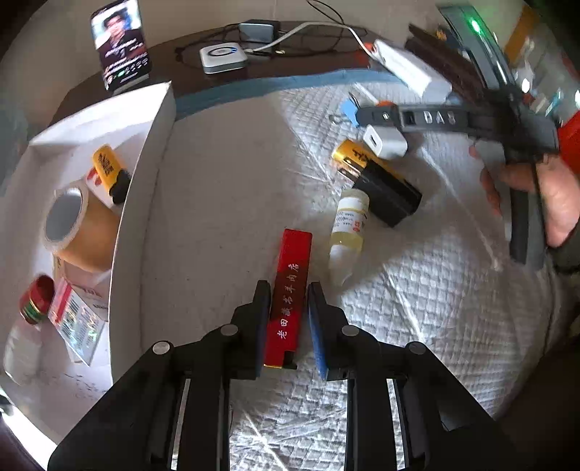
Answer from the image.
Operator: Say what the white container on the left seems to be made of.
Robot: It seems to be made of smooth, rigid plastic.
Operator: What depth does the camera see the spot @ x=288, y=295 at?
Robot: approx. 11.6 centimeters
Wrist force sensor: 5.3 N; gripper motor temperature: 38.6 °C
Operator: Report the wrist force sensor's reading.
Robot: The wrist force sensor reads 5.3 N.
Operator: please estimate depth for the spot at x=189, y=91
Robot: approx. 20.0 centimeters
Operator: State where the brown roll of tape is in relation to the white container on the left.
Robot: The brown roll is inside the white container.
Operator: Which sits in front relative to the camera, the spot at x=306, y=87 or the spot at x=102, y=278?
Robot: the spot at x=102, y=278
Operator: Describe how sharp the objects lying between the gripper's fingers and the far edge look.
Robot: Fairly sharp, slightly soft
